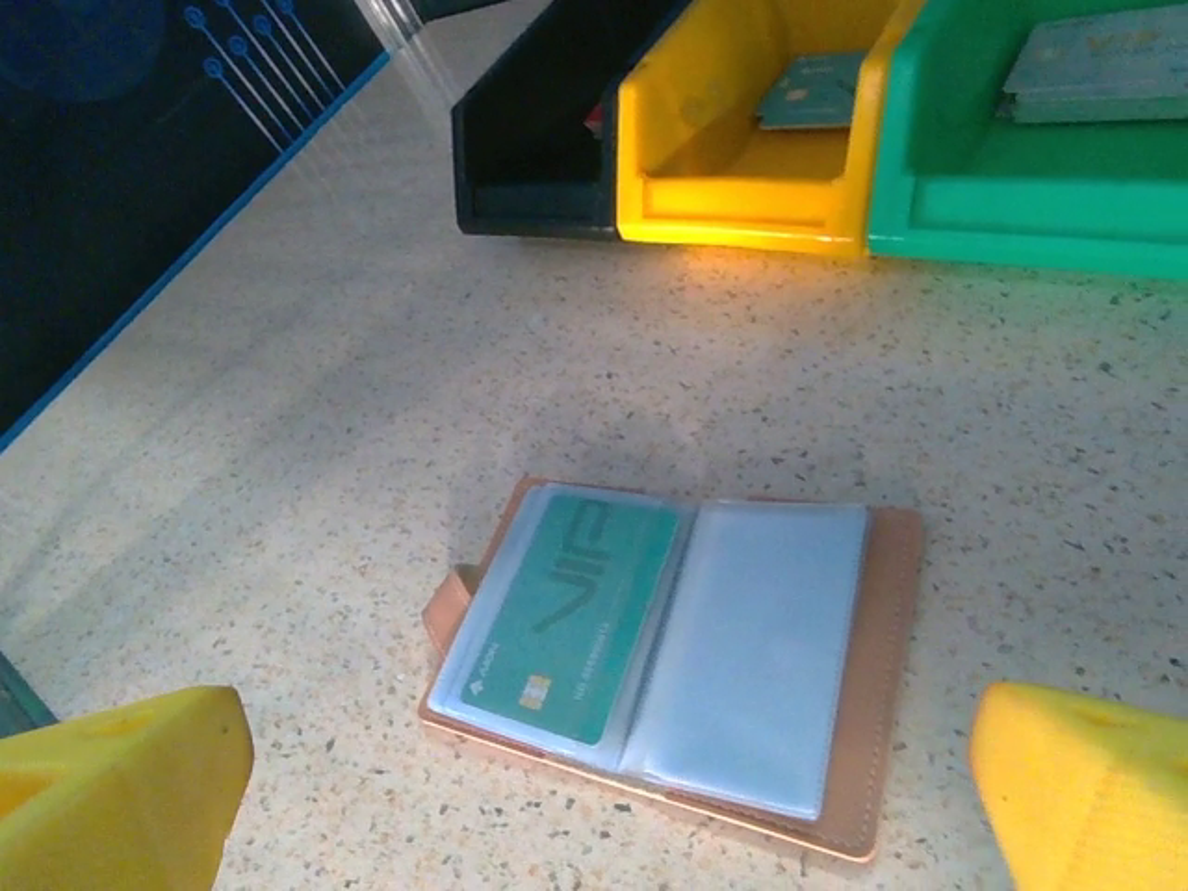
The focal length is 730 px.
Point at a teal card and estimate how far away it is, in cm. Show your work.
Position in the image: (554, 658)
Opposite edges: (527, 724), (613, 502)
Size in pixels = sqrt((613 - 527)^2 + (724 - 502)^2) = 238 px
Physical size: about 8.4 cm
Depth = focal length * physical size / size in pixels = 730 * 8.4 / 238 = 25.8 cm
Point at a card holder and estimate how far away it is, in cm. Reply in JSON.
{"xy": [839, 826], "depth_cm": 18.6}
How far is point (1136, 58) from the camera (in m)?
0.292
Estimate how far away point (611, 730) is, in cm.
22.4
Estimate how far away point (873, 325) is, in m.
0.290
